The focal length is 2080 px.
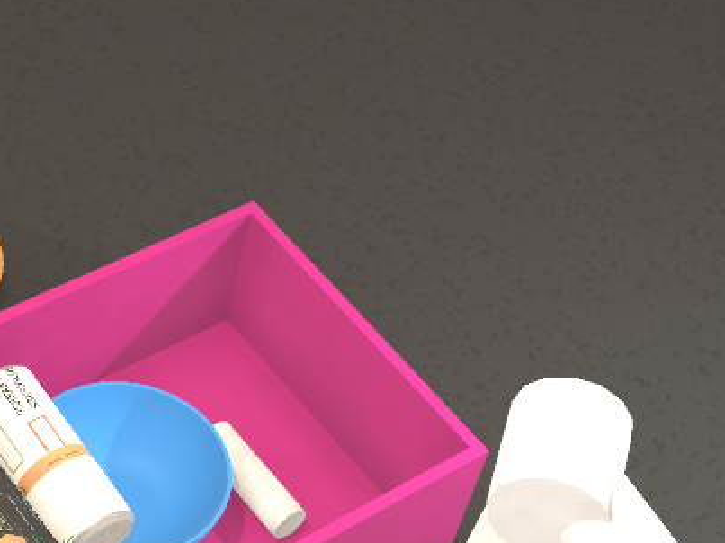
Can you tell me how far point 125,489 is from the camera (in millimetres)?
1440

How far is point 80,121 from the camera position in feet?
5.534

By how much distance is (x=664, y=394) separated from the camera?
63.38 inches

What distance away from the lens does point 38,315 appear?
1.395 metres

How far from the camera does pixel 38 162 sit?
1646 millimetres

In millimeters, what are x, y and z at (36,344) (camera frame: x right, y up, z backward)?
(-223, -50, -1418)

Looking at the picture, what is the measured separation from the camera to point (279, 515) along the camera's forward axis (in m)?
1.426

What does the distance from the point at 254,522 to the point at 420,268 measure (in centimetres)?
29.4

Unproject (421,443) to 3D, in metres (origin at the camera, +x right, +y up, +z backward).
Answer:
(0.040, -0.117, -1.423)

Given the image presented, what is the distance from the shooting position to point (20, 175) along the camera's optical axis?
1.633 metres

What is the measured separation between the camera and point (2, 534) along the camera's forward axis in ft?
4.031
